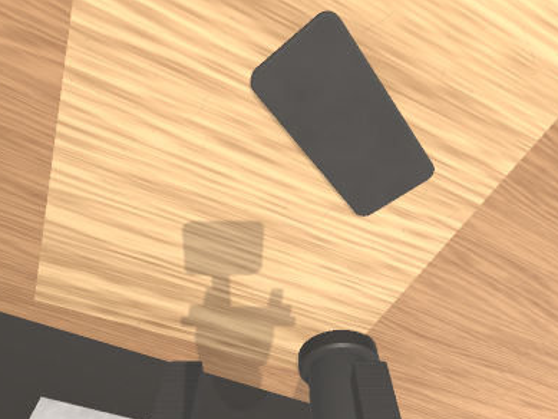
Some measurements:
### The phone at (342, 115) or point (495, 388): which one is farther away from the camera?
point (495, 388)

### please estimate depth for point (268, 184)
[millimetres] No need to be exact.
approximately 310 mm

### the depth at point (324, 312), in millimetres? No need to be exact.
approximately 392 mm

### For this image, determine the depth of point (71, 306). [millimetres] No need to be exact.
approximately 388 mm

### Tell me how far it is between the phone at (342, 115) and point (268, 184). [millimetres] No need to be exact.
approximately 79 mm

